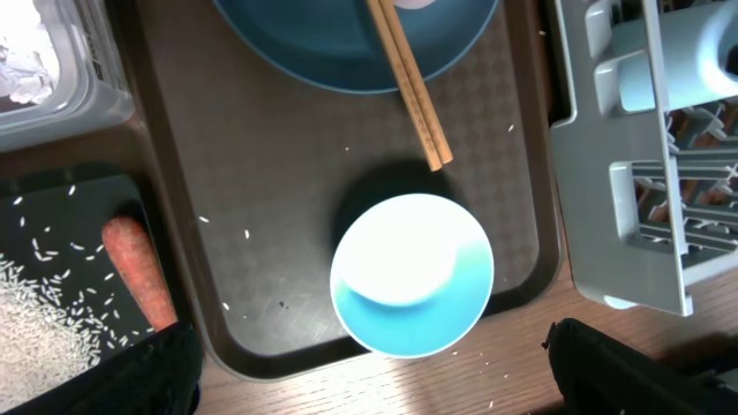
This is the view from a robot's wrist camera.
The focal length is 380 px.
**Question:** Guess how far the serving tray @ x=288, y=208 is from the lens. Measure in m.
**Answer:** Looks like 0.288 meters.

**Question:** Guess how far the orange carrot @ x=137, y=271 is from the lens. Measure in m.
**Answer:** Looks like 0.251 meters.

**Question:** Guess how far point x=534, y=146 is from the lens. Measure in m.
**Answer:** Looks like 0.316 meters.

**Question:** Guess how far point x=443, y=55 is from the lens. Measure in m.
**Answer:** Looks like 0.261 meters.

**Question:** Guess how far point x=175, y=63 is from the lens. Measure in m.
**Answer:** Looks like 0.262 meters.

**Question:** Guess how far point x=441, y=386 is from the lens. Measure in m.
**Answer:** Looks like 0.336 meters.

